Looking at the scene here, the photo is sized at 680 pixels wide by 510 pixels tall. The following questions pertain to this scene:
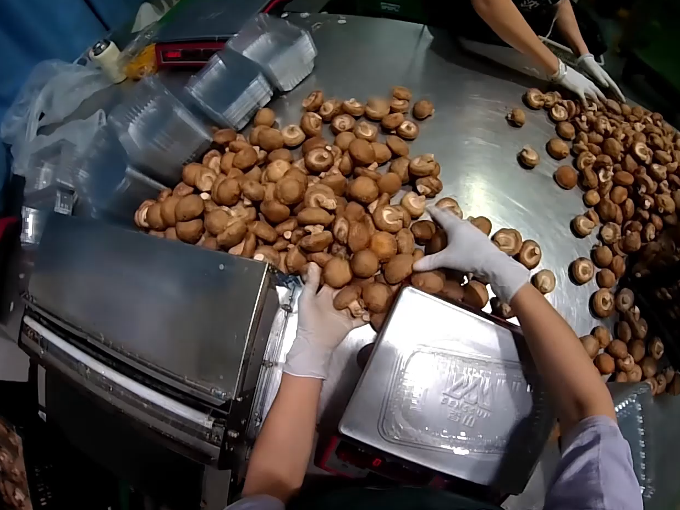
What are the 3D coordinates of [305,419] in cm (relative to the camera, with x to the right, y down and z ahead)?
(-4.6, 21.4, 40.3)

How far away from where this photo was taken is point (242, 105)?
0.611 metres

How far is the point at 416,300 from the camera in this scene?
43.1 cm

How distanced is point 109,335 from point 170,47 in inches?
29.49

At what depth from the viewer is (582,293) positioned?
0.522 m

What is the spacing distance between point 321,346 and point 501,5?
739mm

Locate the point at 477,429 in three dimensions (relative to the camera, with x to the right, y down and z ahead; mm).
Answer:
(184, 232, 382)

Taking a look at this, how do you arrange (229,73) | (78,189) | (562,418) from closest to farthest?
(562,418) < (78,189) < (229,73)

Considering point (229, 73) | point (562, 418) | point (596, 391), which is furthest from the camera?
point (229, 73)

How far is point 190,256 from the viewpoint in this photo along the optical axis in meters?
0.414

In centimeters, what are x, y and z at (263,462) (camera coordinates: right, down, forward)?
(-9.6, 25.4, 35.3)

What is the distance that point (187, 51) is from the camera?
0.693 meters

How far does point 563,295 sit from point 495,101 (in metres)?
0.451

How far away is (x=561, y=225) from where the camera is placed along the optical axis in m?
0.563

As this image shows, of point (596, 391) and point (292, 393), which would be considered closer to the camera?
point (596, 391)

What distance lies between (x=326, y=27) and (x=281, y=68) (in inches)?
10.82

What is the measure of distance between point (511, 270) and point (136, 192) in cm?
62.6

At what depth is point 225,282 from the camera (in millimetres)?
404

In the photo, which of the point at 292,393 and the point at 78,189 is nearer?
the point at 292,393

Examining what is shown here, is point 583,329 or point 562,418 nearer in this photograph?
point 562,418

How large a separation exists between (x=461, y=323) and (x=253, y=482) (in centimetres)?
34.0

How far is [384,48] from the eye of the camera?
0.732 metres

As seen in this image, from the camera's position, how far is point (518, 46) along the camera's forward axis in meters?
0.579
